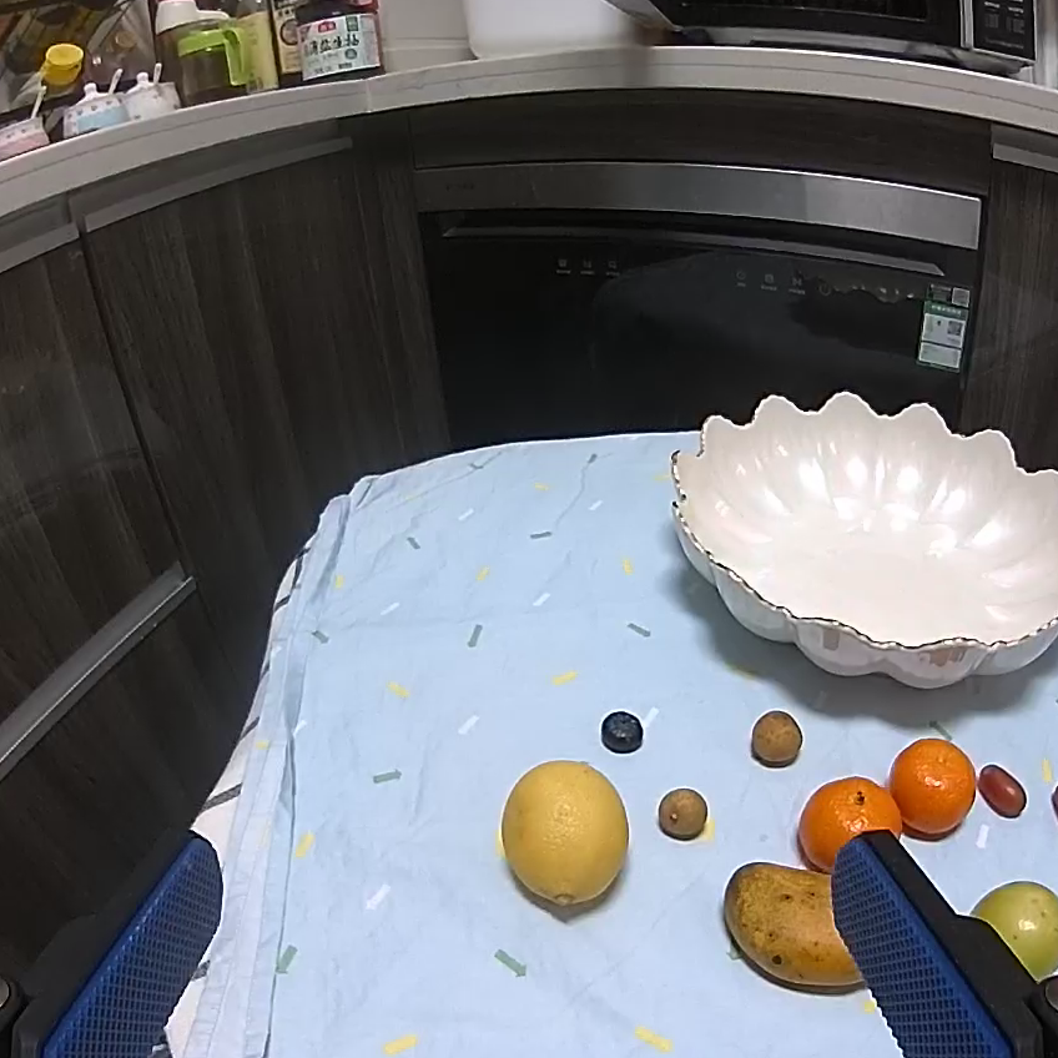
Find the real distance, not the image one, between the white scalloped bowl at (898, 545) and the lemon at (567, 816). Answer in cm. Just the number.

33.6

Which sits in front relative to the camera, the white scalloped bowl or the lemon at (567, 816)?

lemon

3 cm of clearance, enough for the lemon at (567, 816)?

no

